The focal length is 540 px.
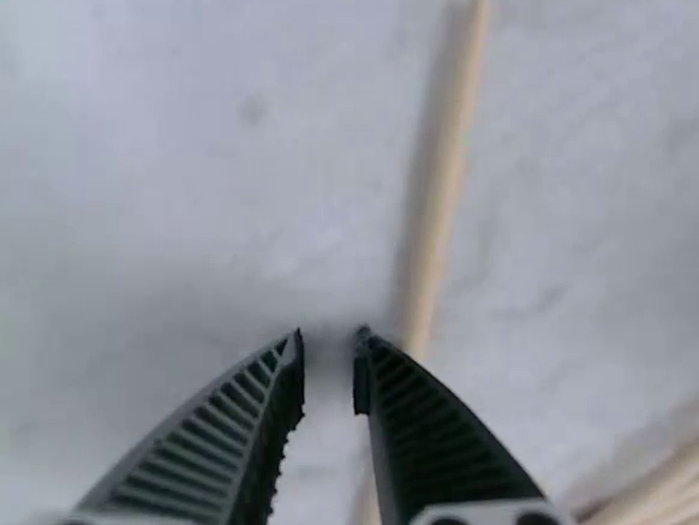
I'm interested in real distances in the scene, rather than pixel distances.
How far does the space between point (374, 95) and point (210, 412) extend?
6.7cm

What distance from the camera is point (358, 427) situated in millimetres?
133

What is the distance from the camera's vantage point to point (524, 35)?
0.330ft

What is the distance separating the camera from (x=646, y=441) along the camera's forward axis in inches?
5.22

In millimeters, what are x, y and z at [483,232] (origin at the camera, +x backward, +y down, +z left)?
(-114, -6, -28)

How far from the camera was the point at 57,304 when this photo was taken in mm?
123

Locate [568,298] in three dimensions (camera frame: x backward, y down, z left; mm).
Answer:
(-119, 8, -48)

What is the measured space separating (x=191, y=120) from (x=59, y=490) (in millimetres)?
105

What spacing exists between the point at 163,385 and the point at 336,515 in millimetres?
57

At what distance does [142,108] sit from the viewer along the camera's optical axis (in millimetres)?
106

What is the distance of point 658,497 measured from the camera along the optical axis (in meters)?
0.137

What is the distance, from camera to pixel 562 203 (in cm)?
11.2

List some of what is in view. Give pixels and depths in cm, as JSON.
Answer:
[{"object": "single chopstick", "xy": [438, 169], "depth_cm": 11.0}]

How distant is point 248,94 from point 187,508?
7.3 cm

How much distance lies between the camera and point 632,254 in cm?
11.5
